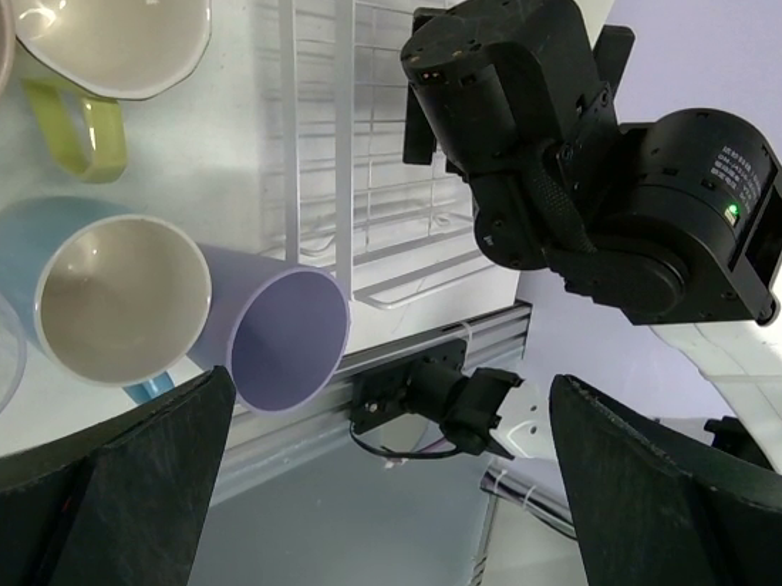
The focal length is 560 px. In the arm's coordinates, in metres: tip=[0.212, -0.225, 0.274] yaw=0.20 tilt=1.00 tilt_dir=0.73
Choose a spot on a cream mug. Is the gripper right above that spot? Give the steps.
Cream mug: at (105, 36)
Where the gripper would land: (14, 220)
Gap right in the picture ~ 0.064 m
Gap up in the picture ~ 0.088 m
Picture right, in the arm's axes = (cos(yaw), sin(yaw)) = (cos(0.20), sin(0.20)) = (0.980, 0.199)
Picture up, in the arm's axes = (-sin(yaw), cos(yaw)) = (-0.199, 0.980)
Move = gap right * picture right + gap up * picture up = 0.064 * (0.980, 0.199) + 0.088 * (-0.199, 0.980) = (0.045, 0.099) m
Goal = tip + move = (0.212, -0.225) + (0.045, 0.099) = (0.257, -0.126) m
Distance to move = sqrt(0.045**2 + 0.099**2) = 0.109 m
Lined up (within 0.02 m)? 0.109 >= 0.02, so no
